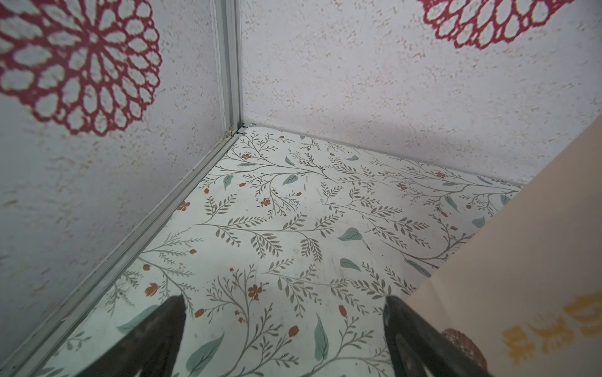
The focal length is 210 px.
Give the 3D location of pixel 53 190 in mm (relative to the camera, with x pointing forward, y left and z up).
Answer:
(198, 218, -3)

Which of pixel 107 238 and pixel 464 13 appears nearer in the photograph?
pixel 107 238

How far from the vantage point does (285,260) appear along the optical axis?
9.07 inches

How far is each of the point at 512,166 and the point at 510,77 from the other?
16.0 cm

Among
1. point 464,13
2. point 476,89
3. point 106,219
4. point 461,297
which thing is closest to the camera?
point 461,297

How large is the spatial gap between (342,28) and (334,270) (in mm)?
356

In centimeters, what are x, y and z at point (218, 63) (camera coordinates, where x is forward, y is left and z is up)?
(40.0, 12.6, 21.8)

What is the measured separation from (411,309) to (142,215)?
1.122ft

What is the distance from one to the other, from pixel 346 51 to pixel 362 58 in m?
0.03

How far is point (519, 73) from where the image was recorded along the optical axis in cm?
32.5

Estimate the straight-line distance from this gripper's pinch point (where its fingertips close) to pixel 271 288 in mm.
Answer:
122

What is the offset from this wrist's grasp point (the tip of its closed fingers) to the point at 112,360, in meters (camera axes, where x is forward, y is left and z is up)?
(-0.034, 0.048, 0.004)

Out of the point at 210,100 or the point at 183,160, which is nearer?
the point at 183,160

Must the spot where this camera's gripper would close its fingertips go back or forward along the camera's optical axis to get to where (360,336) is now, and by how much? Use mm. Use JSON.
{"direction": "forward", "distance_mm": 91}

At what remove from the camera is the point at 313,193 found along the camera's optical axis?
0.31m

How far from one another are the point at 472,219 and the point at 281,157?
0.30 m

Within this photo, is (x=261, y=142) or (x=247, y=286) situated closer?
(x=247, y=286)

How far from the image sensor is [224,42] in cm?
38.5

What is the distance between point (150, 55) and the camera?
263 millimetres

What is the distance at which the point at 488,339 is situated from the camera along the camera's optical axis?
125 mm

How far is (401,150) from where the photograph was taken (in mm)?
437

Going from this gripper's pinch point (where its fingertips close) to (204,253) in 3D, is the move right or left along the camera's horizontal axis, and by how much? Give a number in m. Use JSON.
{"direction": "left", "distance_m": 0.086}

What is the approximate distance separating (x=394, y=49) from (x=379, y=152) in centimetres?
17.7

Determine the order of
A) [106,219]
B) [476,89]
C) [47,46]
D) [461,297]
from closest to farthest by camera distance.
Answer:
[461,297] < [47,46] < [106,219] < [476,89]

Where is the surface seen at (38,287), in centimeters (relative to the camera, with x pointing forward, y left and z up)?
(20.4, 23.9, -9.2)

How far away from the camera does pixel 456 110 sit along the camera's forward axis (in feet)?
1.23

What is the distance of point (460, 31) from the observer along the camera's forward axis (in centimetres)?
31.6
